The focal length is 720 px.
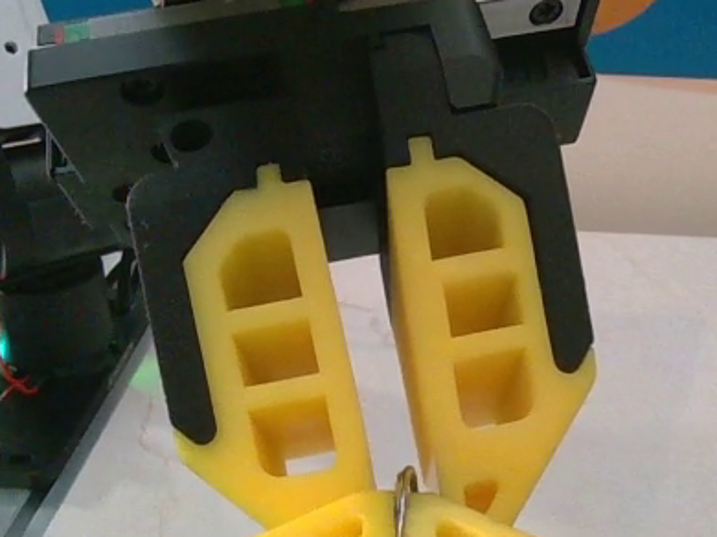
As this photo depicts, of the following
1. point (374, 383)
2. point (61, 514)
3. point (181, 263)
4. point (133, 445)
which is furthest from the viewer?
point (374, 383)

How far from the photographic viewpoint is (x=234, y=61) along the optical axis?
10.8cm

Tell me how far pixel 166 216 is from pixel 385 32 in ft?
0.141

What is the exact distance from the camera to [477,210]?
0.350 ft

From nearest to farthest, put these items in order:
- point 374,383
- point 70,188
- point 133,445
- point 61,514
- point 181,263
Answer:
point 181,263 → point 70,188 → point 61,514 → point 133,445 → point 374,383

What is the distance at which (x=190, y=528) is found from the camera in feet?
1.086

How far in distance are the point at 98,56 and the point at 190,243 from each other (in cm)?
3.2

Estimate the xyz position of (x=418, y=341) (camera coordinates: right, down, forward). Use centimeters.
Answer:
(0.9, 1.0, 10.2)

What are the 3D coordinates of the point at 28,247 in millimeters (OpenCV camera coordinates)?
(-159, -10, 355)

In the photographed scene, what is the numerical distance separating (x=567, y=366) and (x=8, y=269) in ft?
1.072

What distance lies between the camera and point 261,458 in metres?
0.101

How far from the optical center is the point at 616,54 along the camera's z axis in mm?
639

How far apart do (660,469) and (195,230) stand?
33.8 centimetres

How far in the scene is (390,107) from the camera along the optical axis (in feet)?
0.350

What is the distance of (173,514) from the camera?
1.113 feet

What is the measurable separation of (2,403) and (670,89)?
591 millimetres

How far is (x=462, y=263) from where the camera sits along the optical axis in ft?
0.339

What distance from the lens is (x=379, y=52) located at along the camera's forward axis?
109 mm

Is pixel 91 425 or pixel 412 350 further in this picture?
pixel 91 425

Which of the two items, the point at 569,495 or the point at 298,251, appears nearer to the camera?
the point at 298,251

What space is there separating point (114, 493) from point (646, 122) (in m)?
0.555

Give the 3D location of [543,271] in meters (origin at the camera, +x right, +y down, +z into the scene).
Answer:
(0.027, 0.000, 0.104)
